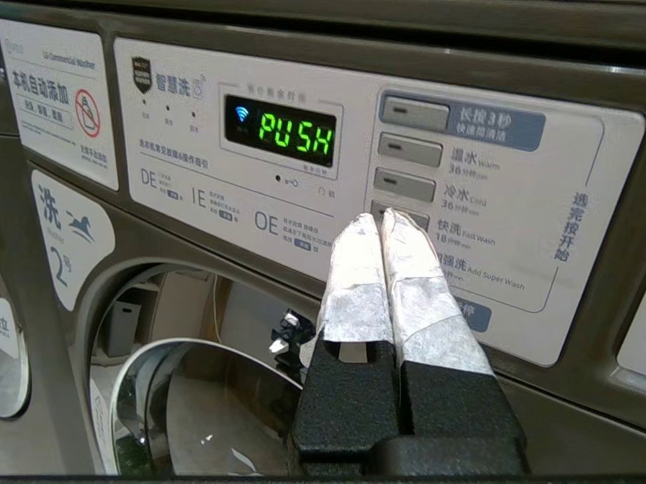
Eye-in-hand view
the control panel at (x=375, y=181) depth from viewpoint: 20 centimetres
the spot at pixel (x=208, y=149) depth from viewpoint: 26 centimetres
the spot at pixel (x=628, y=224) depth from viewpoint: 15 centimetres
the spot at pixel (x=590, y=99) depth from viewpoint: 15 centimetres
the spot at pixel (x=157, y=242) depth from viewpoint: 33 centimetres
the spot at pixel (x=257, y=314) depth from viewpoint: 30 centimetres
the spot at pixel (x=492, y=66) camera distance: 16 centimetres
